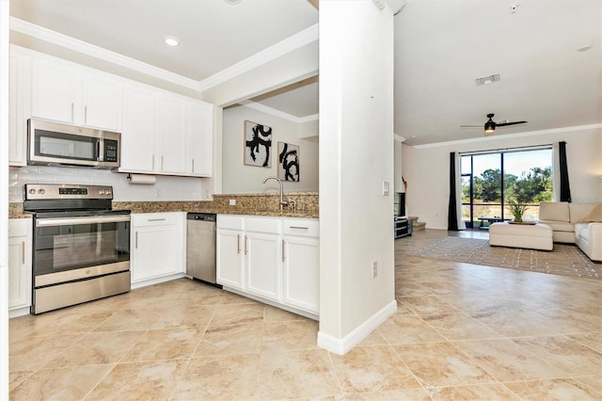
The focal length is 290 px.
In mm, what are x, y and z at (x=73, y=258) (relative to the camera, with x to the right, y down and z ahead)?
(-2100, 535, 2693)

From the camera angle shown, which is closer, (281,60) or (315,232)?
(315,232)

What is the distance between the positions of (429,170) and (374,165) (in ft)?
25.8

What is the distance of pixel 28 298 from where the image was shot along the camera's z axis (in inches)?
96.7

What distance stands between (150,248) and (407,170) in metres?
8.37

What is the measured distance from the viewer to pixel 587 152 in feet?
22.7

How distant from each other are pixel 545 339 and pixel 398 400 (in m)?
1.36

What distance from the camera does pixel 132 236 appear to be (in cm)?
312

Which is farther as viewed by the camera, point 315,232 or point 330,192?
point 315,232

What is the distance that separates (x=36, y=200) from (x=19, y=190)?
249 mm

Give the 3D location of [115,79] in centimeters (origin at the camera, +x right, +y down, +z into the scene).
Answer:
(-196, -127, 307)

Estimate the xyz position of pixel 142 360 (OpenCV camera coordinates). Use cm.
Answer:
(-96, 97, 177)

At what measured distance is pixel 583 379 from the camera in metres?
1.58

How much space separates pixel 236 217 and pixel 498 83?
4.30 m

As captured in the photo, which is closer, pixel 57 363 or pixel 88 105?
pixel 57 363

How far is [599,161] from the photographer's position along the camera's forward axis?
682cm

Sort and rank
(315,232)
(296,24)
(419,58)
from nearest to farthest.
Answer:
(315,232) < (296,24) < (419,58)

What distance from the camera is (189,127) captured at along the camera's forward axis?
373 centimetres

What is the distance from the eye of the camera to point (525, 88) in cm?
451

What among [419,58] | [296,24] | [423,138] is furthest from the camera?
[423,138]

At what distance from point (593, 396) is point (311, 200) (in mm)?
2057

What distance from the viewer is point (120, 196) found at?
11.2 feet

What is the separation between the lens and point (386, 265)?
7.89 ft
